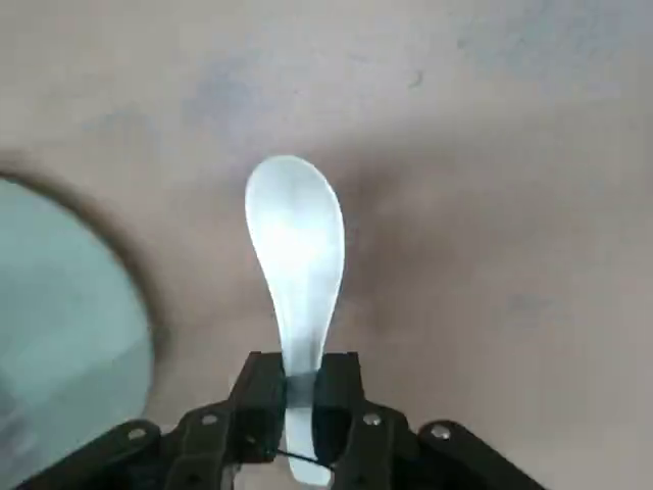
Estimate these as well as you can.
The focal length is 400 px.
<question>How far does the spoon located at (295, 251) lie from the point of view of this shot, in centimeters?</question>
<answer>14.2 centimeters</answer>
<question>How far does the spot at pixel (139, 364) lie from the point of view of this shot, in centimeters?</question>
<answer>27.2 centimeters</answer>
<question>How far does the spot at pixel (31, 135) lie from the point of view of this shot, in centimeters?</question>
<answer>26.9 centimeters</answer>
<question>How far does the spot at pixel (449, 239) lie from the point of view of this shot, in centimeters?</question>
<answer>28.4 centimeters</answer>
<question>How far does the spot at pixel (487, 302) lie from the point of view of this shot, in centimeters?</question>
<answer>29.8 centimeters</answer>
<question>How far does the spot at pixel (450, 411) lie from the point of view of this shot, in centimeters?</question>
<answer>32.8 centimeters</answer>
